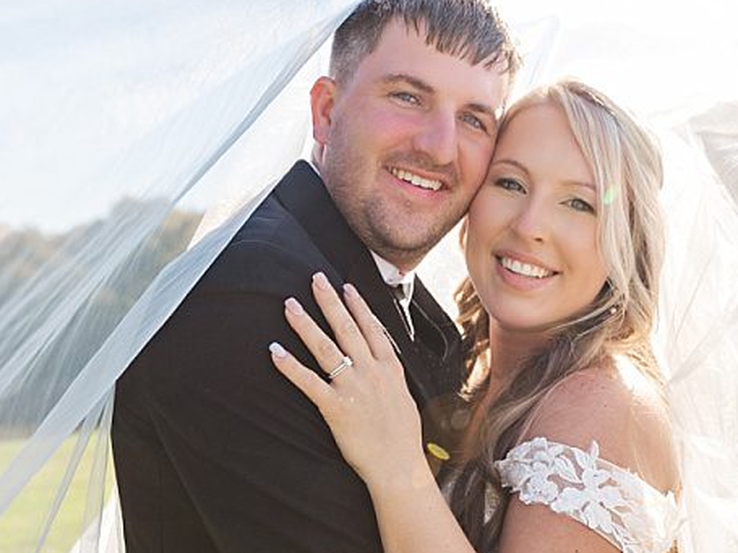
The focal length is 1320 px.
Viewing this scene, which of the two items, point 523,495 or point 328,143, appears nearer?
point 523,495

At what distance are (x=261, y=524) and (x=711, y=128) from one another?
130 cm

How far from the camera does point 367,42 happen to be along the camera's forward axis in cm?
275

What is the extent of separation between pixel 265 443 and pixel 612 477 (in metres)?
0.65

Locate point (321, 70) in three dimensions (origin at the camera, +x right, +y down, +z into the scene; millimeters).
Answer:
(-95, -433, 2853)

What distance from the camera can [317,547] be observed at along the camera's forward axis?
215cm

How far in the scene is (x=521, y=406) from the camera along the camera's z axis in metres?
2.63

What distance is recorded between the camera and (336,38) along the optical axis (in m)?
2.78

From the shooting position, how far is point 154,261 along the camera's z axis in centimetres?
226

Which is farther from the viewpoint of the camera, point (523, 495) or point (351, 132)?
point (351, 132)

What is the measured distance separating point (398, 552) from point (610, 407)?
1.96 ft

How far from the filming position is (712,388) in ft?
8.93

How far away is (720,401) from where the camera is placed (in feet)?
8.90

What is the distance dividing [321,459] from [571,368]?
27.2 inches

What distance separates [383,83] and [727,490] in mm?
1105

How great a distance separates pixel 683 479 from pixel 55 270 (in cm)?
136

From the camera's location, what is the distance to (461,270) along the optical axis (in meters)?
3.71

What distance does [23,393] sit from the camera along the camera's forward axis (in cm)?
208

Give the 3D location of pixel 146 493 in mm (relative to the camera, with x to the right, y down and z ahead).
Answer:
(-404, 399, 2444)

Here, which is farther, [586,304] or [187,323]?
[586,304]

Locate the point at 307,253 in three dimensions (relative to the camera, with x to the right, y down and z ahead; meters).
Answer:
(-0.11, -0.04, 2.45)
